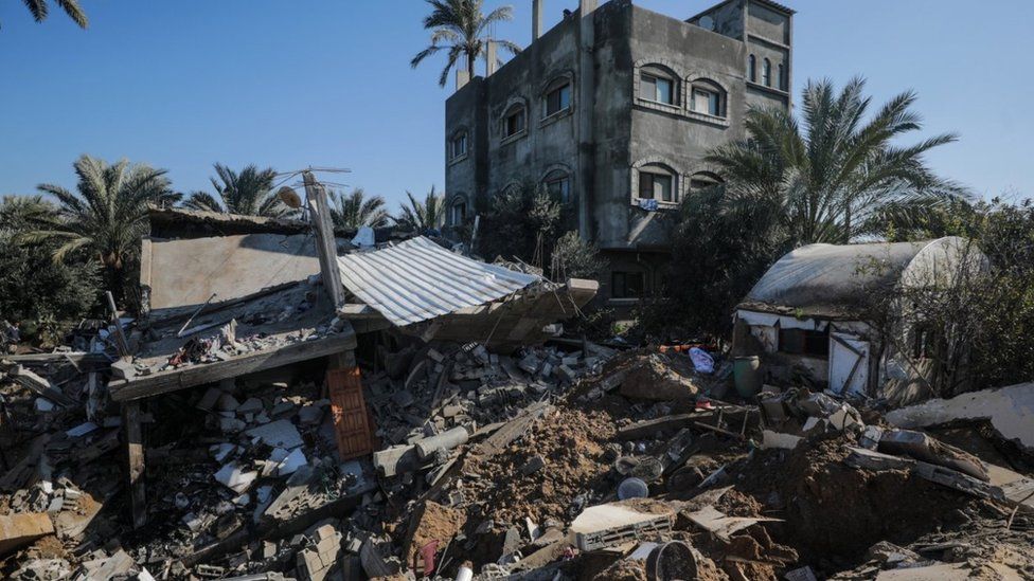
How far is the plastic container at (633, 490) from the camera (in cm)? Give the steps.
Edge pixels: (616, 490), (649, 490)
Physical size ≈ 40.9 cm
Size in the image = 649 - 616 = 33 px
Focal length ≈ 520 px
Distance = focal length × physical size / size in the image = 520 × 40.9 / 33 = 644.5 cm
